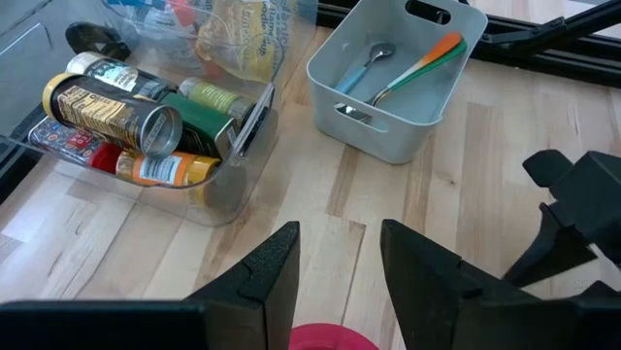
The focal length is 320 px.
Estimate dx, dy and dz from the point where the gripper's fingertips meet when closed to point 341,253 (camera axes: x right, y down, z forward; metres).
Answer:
(0.016, 0.052, 0.189)

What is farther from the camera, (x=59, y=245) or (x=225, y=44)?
(x=225, y=44)

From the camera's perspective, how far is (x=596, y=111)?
38.6 centimetres

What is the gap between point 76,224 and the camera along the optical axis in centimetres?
30.8

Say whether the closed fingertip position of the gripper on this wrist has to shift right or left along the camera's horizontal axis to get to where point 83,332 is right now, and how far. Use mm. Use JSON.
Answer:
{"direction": "left", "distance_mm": 37}

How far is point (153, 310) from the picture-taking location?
0.117 feet

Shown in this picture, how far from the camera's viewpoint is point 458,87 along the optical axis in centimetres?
40.3

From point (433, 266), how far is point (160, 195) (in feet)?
0.931

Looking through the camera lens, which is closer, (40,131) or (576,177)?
(576,177)

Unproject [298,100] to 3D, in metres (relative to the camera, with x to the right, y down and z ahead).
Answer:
(-0.018, -0.096, 0.388)

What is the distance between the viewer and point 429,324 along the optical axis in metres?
0.072

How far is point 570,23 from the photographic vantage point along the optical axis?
0.364m

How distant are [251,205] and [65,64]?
0.263 m

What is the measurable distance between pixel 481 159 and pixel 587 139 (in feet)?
0.446

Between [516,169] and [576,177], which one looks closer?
[576,177]

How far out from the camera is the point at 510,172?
343mm

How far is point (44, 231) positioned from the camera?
304 millimetres

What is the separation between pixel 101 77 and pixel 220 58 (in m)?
0.123

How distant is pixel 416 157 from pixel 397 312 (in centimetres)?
28.1

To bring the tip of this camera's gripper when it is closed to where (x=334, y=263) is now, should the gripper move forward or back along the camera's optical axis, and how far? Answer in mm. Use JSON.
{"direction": "forward", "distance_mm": 184}

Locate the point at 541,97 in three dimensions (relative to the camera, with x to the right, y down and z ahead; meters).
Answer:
(0.291, -0.102, 0.396)

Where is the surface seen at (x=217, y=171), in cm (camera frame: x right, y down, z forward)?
(-7.7, -0.5, 25.5)

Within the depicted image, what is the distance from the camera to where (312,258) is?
0.296 metres

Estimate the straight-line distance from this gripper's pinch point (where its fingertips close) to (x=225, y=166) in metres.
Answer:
0.169

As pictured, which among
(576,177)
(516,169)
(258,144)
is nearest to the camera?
(576,177)

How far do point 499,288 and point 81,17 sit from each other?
0.467 m

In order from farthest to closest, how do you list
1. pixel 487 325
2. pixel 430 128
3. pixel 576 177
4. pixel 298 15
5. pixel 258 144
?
pixel 298 15
pixel 258 144
pixel 430 128
pixel 576 177
pixel 487 325
